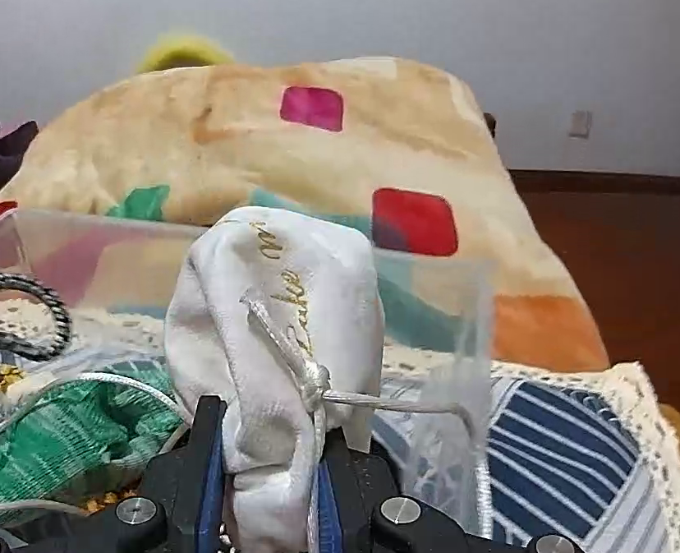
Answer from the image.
Operator: which is deeper the white drawstring pouch near (275,315) or the blue-and-white patterned cover near (562,454)
Robot: The blue-and-white patterned cover
Operator: Of pixel (112,171) and pixel (569,488), is the latter farther from the camera? Yes or no?
Robot: No
Operator: What's the depth to pixel (666,232)?
Robot: 154.5 cm
